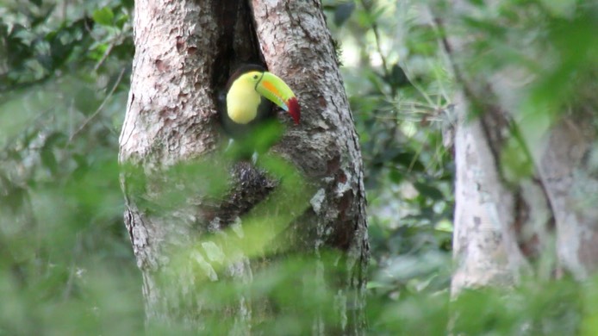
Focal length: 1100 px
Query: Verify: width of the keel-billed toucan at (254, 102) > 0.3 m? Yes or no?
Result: No.
